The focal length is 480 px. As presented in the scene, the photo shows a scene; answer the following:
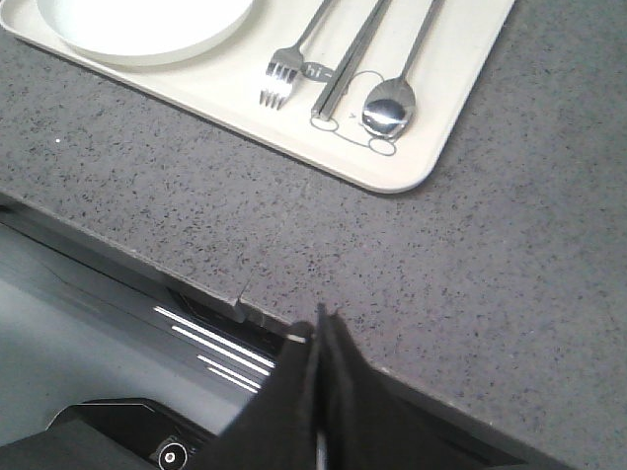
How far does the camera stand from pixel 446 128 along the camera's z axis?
342mm

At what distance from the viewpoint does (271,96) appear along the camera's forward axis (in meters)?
0.366

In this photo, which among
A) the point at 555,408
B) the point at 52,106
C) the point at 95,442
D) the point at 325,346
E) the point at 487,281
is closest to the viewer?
the point at 325,346

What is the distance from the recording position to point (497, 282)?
30.4 cm

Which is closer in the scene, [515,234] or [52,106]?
[515,234]

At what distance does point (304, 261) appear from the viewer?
309 mm

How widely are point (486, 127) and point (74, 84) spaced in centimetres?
31.3

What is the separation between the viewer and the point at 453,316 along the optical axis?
0.294 metres

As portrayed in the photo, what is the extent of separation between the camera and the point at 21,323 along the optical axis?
109.5 centimetres

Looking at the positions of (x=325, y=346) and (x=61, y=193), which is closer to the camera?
(x=325, y=346)

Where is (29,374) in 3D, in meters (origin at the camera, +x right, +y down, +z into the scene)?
(-0.606, 0.297, 1.049)

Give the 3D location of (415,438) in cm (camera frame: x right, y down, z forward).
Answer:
(1.4, 2.8, 6.8)

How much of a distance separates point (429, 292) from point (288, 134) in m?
0.150

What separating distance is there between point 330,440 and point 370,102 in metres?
0.304

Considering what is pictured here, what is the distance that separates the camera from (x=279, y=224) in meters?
0.321

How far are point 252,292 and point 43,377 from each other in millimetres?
957

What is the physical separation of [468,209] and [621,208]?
102 millimetres

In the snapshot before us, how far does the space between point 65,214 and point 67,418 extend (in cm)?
83.4

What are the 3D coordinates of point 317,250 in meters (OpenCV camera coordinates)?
(0.003, 0.010, 0.313)

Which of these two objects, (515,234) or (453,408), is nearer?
(453,408)

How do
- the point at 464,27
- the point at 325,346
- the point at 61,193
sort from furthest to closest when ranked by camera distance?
the point at 464,27, the point at 61,193, the point at 325,346

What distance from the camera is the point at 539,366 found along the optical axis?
0.924 feet

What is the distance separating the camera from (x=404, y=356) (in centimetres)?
28.3
